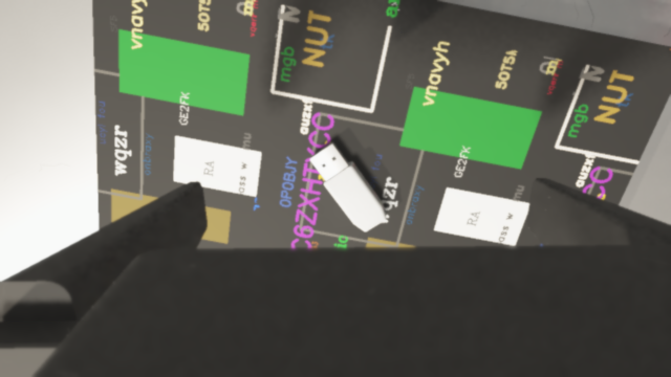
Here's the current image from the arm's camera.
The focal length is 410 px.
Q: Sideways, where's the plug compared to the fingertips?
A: Left: 0.4 centimeters
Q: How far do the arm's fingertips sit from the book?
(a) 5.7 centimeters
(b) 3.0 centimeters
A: (a)
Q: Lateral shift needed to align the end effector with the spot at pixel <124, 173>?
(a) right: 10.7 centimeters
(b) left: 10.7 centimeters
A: (b)
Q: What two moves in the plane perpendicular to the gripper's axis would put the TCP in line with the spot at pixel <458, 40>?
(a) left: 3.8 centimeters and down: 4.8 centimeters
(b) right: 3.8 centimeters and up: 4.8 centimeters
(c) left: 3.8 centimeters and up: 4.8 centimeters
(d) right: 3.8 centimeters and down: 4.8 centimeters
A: (b)
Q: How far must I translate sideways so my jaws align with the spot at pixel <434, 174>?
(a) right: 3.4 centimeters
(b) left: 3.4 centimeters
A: (a)
